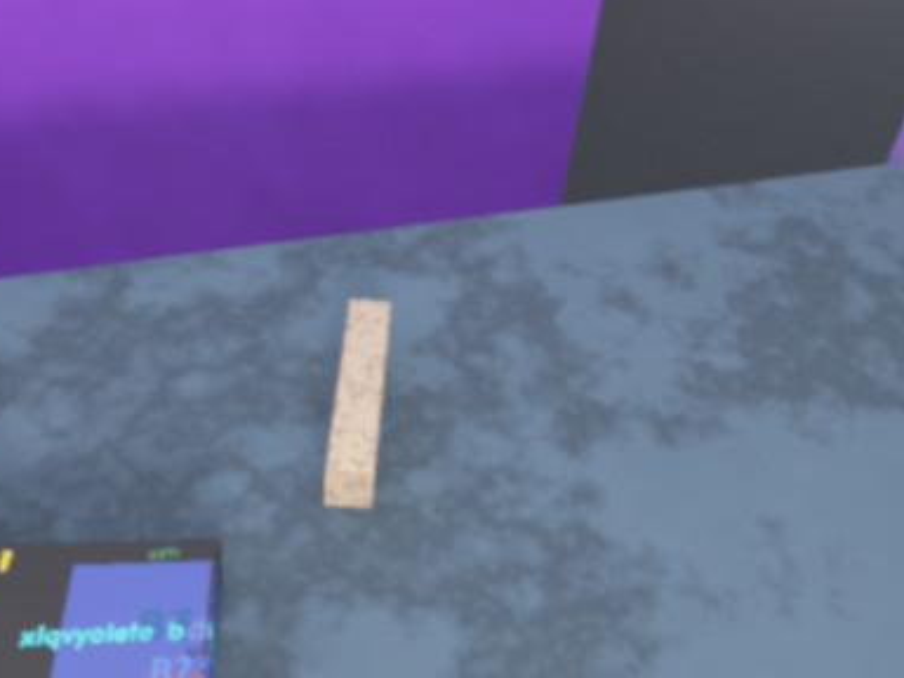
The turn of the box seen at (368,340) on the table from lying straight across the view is 89°.
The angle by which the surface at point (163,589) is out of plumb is 90°.
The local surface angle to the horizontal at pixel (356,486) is 90°.
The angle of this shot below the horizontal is 44°.
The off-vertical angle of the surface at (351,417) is 90°.
